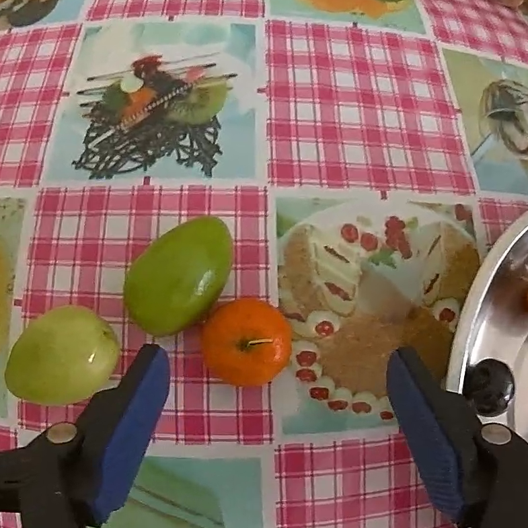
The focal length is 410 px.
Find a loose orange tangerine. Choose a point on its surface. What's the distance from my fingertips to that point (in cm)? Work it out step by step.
Where the fingertips would meet: pixel (273, 348), depth ≈ 13.1 cm
Loose orange tangerine: pixel (245, 340), depth ≈ 15.5 cm
Ahead = object depth - fingertip depth = 15.5 - 13.1 = 2.4 cm
Right of the fingertips ≈ -1.1 cm
Down from the fingertips ≈ 0.3 cm
Total distance = √(ahead² + right² + down²) = √(2.4² + (-1.1)² + 0.3²) = 2.7 cm
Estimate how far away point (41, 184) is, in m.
0.194
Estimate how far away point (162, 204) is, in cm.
19.8
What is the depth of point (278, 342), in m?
0.159
